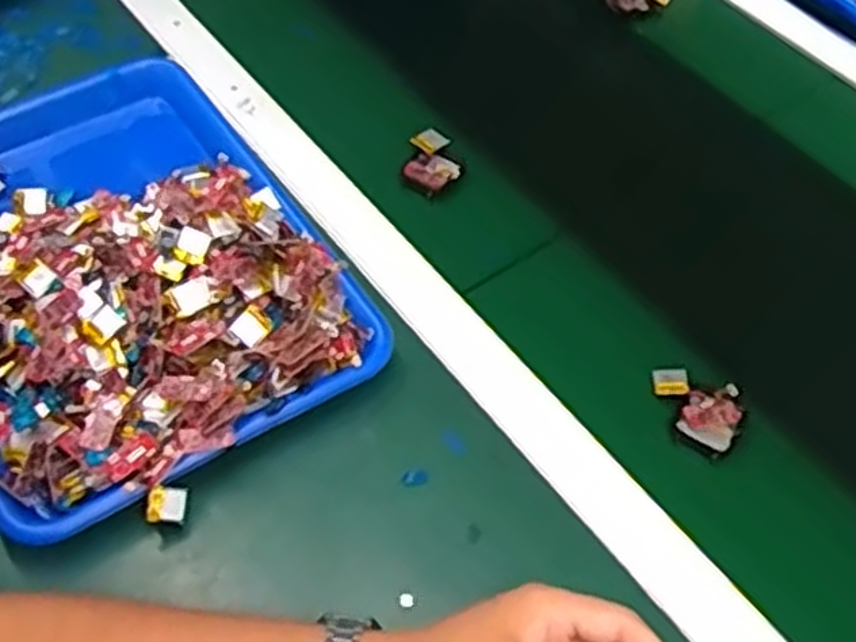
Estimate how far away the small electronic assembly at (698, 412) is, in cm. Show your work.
Opposite edges: (653, 393), (741, 393)
True size ≈ 5.3 cm
Size in pixels = 741 − 653 = 88 px
Focal length ≈ 950 px
Distance = focal length × true size / size in pixels = 950 × 5.3 / 88 = 57.2 cm
